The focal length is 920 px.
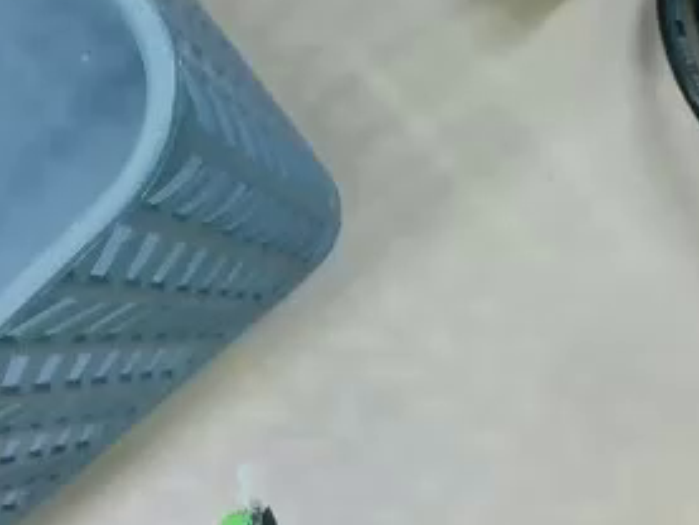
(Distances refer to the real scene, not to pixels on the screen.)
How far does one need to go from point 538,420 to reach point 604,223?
54mm

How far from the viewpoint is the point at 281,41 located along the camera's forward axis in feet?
0.871

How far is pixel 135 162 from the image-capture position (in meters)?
0.130

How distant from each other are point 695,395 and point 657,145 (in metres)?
0.066

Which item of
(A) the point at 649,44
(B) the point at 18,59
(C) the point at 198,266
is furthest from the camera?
(B) the point at 18,59

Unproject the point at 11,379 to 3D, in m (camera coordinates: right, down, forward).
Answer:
(-0.061, 0.022, 0.158)

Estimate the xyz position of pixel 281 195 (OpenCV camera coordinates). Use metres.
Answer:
(-0.015, -0.015, 0.202)

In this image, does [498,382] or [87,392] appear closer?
[87,392]

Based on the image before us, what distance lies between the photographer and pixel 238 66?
24.5cm

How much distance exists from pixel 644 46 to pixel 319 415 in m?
0.135

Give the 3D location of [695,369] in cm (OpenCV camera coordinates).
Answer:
(9.0, 2.8, 22.5)

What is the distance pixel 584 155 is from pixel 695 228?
0.116ft

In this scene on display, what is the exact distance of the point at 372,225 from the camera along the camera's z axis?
253mm

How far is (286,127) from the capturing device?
242mm

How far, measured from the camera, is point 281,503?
0.252 metres

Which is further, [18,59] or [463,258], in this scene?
[18,59]

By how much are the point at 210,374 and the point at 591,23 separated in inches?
5.77

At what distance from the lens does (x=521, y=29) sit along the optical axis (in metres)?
0.246

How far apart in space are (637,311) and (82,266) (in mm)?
150

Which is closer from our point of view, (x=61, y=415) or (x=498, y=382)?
(x=61, y=415)

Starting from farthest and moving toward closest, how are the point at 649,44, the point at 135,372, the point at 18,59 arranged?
the point at 18,59, the point at 649,44, the point at 135,372

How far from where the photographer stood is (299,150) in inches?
9.20

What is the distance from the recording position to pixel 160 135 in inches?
5.11
